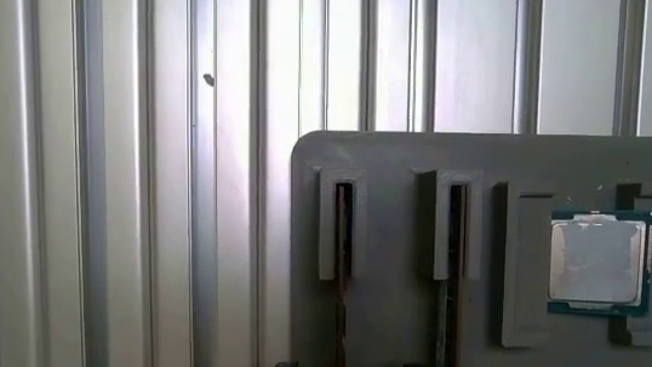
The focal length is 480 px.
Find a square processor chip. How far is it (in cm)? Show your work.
Pixel: (600, 250)
Endpoints: (598, 314), (602, 212)
Apparent span = sqrt((602 - 598)^2 + (314 - 212)^2) = 102 px
True span: about 3.6 cm
Distance = focal length * true span / apparent span = 480 * 3.6 / 102 = 16.9 cm
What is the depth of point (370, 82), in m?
0.174
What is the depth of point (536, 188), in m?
0.163
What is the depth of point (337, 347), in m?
0.169
